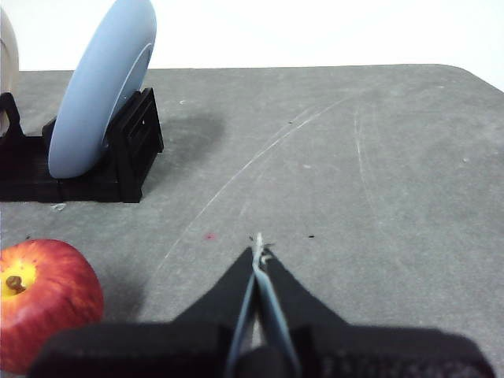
Q: The apple at 43,299: offset from the fingertips, in the hand frame?
A: left 0.113 m, then down 0.050 m, then forward 0.038 m
